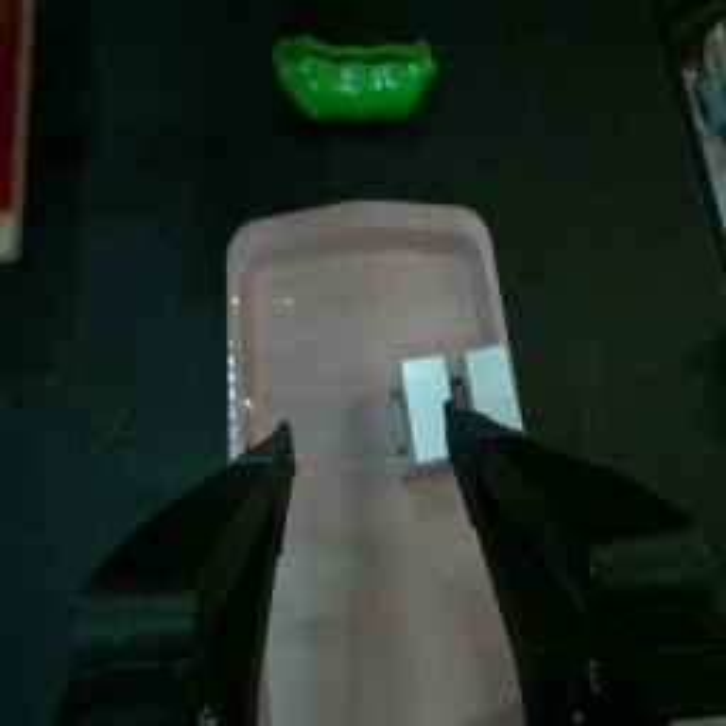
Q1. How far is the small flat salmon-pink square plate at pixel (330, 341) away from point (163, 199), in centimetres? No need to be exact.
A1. about 11 cm

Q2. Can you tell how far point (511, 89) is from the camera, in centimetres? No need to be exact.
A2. about 27 cm

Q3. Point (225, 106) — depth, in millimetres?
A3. about 254 mm

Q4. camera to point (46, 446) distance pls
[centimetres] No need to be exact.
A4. about 21 cm

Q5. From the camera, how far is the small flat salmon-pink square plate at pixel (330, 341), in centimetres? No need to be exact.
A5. about 23 cm

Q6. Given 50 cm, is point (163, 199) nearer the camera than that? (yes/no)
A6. yes

